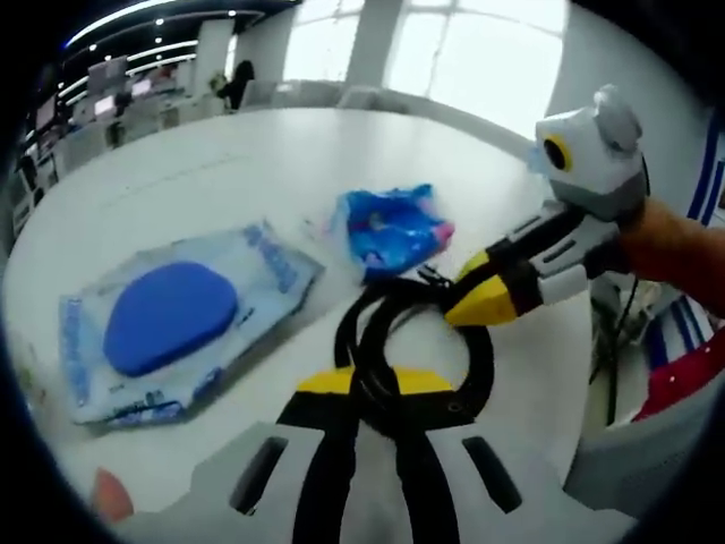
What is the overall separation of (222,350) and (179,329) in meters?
0.03

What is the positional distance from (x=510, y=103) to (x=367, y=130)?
5.945ft

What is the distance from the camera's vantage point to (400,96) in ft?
7.08

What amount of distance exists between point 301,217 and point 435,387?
20.3 centimetres

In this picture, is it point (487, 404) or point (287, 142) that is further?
point (287, 142)

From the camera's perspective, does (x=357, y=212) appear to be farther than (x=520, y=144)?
No

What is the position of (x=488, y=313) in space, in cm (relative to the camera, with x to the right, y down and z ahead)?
(7.2, 2.9, 13.5)

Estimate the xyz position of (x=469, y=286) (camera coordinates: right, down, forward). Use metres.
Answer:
(0.073, 0.015, 0.171)

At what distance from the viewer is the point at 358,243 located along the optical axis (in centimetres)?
19.3

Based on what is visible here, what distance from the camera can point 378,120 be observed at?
88.2cm

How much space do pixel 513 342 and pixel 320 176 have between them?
1.007ft

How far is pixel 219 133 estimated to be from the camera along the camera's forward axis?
0.47m

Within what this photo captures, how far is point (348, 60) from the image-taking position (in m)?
2.23

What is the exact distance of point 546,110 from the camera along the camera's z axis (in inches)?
50.84

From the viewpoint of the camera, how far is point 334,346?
136 millimetres

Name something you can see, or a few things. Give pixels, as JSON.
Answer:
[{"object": "black cable coil", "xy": [414, 357]}]

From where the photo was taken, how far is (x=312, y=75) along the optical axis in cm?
270.9
